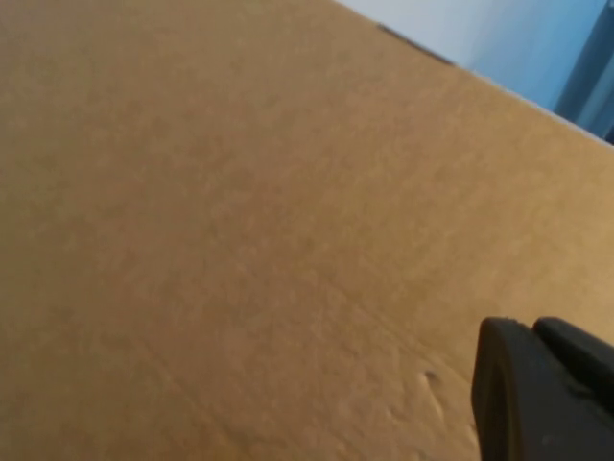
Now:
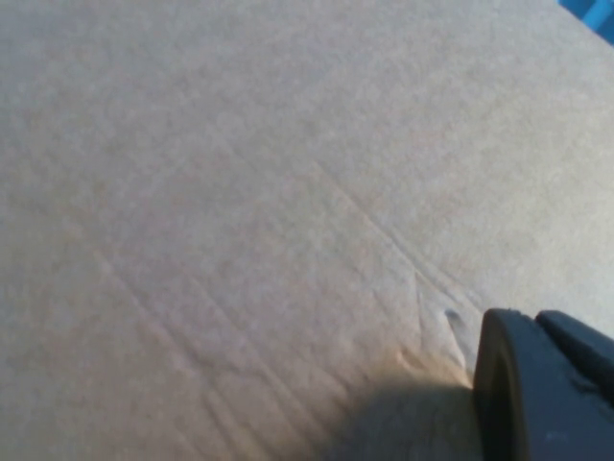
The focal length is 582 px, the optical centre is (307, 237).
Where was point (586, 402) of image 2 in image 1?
on the gripper
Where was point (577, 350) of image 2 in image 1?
on the gripper
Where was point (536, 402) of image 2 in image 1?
on the gripper
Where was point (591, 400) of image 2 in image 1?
on the gripper
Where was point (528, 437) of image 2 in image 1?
on the gripper
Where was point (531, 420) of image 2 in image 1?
on the gripper
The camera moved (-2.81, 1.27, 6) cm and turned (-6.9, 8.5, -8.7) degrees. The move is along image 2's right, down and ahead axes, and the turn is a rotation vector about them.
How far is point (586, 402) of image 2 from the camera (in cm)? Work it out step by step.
In image 1: it moves with the camera, so can't triangulate
Depth by eye ≈ 8.2 cm
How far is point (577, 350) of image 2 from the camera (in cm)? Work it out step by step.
In image 1: it moves with the camera, so can't triangulate
Depth by eye ≈ 9.7 cm
